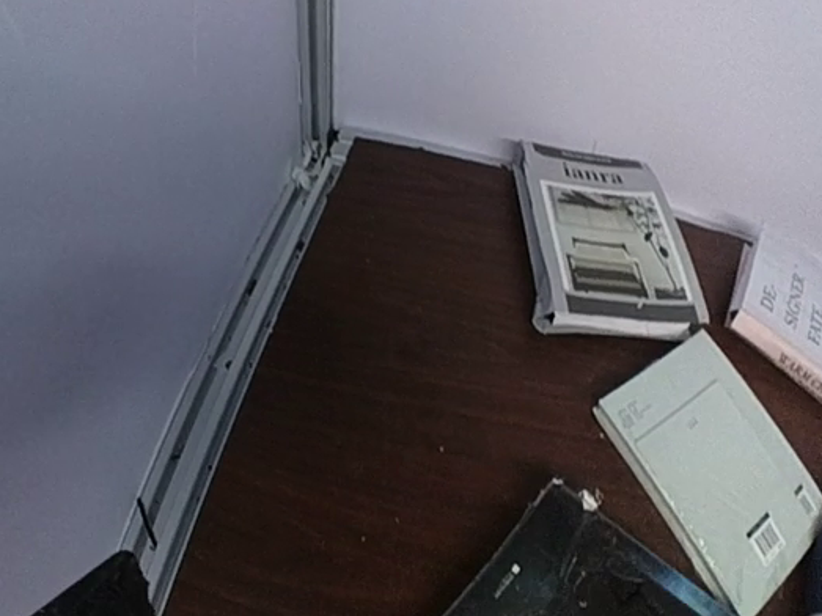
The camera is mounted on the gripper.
To measure how far the grey book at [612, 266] is from the gripper, holding the tape's zero end at the grey book, which way would the tape run as seen from the camera, left or right?
left
Should the gripper head right in the camera's view if it wants to get sideways closer to the grey book?
yes
